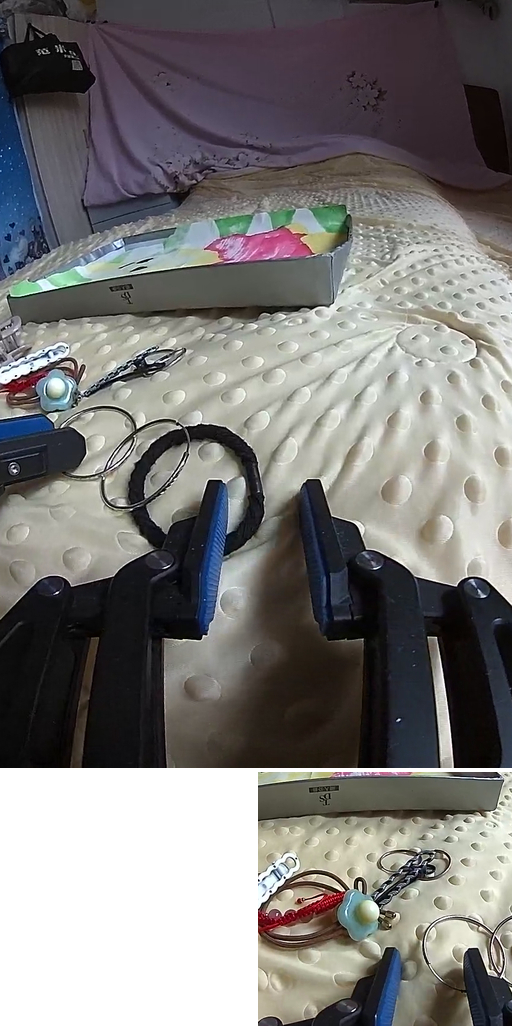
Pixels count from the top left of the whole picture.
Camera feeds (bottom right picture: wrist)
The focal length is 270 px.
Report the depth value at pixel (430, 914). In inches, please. Pixel (430, 914) sits about 5.5 inches away.
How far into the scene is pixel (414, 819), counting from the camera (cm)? 22.6 centimeters from the camera.
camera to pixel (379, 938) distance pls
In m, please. 0.129 meters from the camera.
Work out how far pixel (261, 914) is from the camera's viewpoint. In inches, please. About 5.1 inches.
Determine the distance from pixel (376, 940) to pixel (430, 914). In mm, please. I'd say 33 millimeters.
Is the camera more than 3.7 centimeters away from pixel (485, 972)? Yep.
